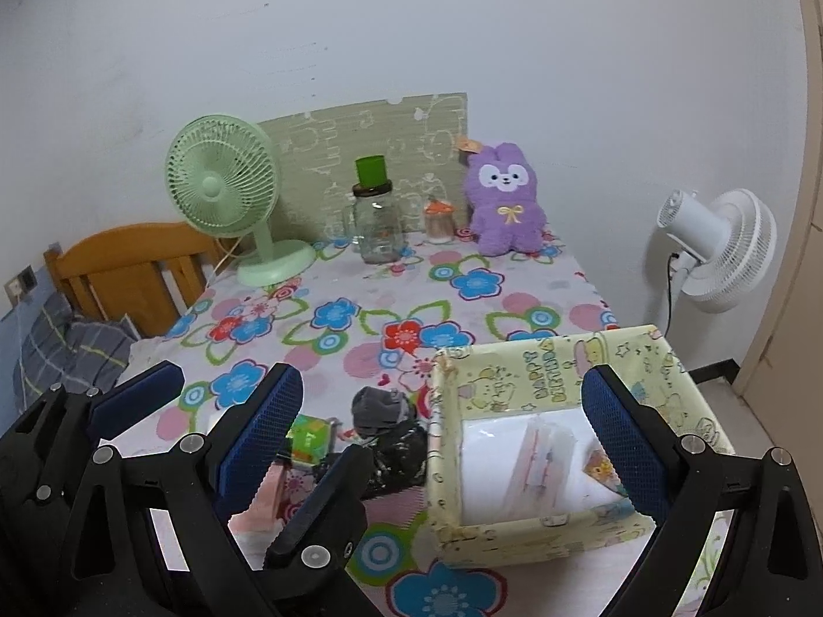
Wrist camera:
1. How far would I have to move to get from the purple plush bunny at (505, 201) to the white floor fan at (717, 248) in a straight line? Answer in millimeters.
around 468mm
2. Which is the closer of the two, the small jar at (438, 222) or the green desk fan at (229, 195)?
the green desk fan
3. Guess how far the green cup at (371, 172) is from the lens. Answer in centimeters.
around 57.8cm
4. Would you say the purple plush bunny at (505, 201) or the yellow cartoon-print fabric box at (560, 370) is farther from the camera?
the purple plush bunny
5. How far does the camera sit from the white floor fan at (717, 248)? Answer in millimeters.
around 581mm
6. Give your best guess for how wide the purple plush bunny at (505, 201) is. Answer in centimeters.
around 12.1cm
